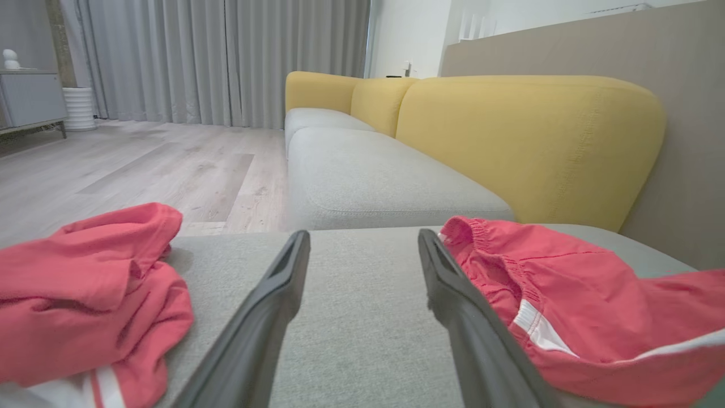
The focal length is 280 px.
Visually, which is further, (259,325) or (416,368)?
(416,368)

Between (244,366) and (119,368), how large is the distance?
17.7cm

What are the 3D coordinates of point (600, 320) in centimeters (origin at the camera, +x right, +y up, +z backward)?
(19.4, -8.5, -21.8)

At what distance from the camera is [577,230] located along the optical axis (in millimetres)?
536

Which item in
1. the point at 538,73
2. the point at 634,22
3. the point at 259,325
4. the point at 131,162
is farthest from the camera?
the point at 131,162

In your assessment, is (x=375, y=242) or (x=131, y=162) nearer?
(x=375, y=242)

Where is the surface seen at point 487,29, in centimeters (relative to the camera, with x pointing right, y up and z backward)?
(75.3, 112.7, -162.1)

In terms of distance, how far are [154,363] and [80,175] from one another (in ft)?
6.151

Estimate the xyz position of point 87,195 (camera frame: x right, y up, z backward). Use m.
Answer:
(-1.254, 0.096, -1.210)

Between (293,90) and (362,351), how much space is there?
2.720 metres

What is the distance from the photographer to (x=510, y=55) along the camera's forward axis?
46.91 inches

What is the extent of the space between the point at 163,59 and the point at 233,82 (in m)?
0.694

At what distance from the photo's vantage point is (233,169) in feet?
5.802

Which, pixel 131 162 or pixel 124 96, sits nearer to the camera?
pixel 131 162

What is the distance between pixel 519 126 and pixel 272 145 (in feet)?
7.107

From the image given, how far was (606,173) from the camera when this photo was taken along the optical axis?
64.5 centimetres

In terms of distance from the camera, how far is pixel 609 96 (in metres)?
0.593

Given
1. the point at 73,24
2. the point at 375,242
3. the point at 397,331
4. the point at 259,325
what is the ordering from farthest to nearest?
the point at 73,24
the point at 375,242
the point at 397,331
the point at 259,325

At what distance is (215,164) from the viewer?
183.9cm

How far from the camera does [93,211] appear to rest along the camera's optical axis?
3.605 feet

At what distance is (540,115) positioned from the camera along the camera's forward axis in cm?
70.3

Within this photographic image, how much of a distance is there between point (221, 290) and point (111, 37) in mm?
3800

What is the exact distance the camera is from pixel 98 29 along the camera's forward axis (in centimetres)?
253.6
